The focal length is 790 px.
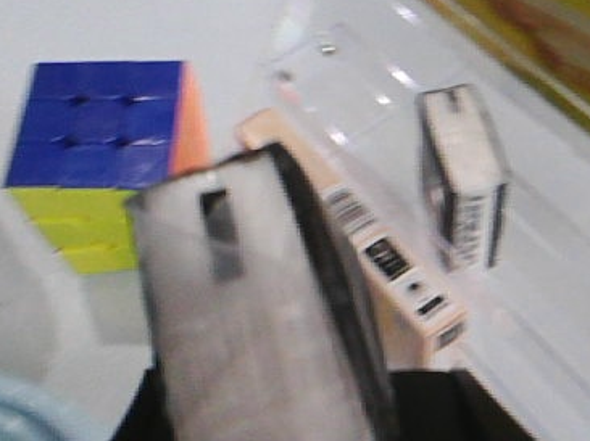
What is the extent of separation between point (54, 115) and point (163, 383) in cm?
35.7

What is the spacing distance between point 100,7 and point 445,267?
36.0cm

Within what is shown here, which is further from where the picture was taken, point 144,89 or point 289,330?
point 144,89

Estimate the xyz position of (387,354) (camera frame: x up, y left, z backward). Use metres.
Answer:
(-0.070, -0.048, -0.412)

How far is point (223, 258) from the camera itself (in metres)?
0.094

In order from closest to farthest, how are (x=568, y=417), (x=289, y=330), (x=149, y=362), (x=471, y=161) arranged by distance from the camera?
(x=289, y=330) → (x=471, y=161) → (x=568, y=417) → (x=149, y=362)

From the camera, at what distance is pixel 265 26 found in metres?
0.568

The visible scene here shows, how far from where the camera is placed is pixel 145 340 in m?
0.455

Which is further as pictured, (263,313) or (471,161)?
(471,161)

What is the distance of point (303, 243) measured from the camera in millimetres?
94

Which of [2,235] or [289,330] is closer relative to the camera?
[289,330]

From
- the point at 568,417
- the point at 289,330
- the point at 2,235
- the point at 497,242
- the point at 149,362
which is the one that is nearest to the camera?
the point at 289,330

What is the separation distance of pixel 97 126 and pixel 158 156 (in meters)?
0.041

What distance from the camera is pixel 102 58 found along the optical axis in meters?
0.568

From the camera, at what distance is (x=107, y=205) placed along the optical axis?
411 millimetres

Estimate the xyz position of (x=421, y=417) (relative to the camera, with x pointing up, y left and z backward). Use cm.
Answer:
(-2.6, -1.7, -10.6)

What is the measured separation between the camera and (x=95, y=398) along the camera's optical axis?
0.439 m

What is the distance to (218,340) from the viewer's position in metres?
0.091

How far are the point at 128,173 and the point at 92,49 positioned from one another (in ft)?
0.680

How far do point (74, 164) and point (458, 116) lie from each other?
0.197 m

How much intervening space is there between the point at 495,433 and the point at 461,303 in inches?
10.31

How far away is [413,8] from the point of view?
0.377 m

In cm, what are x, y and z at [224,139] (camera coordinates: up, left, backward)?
(5.3, 4.5, -51.3)
